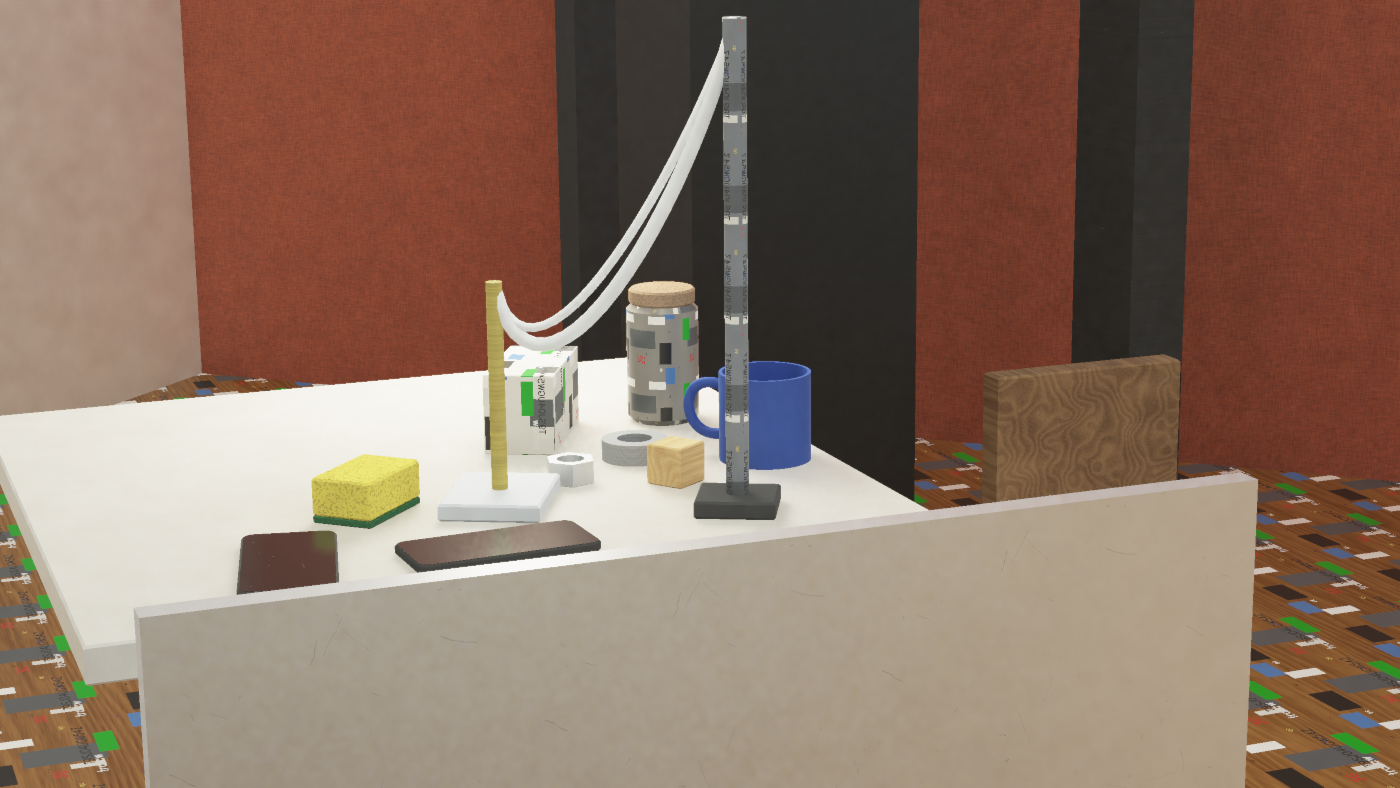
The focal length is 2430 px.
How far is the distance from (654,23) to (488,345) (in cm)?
188.3

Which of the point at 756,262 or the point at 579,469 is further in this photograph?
the point at 756,262

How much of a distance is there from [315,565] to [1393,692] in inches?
79.36

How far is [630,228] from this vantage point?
78.22 inches

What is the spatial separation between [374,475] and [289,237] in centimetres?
339.8

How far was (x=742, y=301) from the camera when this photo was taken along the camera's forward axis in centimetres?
198.6

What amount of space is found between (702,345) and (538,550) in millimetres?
1913

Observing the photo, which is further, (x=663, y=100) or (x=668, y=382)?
(x=663, y=100)

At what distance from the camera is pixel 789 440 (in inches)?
84.97

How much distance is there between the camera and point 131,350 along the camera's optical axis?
5238 mm

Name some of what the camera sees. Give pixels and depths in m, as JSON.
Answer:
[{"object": "box", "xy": [537, 399], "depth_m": 2.206}, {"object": "phone", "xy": [287, 561], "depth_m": 1.876}]

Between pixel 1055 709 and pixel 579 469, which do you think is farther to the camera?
pixel 579 469

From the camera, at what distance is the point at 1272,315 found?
4.512 metres

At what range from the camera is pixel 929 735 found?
153.8 centimetres

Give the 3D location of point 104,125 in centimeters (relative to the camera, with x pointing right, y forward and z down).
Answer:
(-124.6, 508.9, -56.2)

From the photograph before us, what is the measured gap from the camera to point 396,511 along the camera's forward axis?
2.026 m

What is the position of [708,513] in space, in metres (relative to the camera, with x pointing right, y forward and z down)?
(0.007, 2.005, 0.099)

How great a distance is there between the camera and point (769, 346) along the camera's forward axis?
3.840 metres
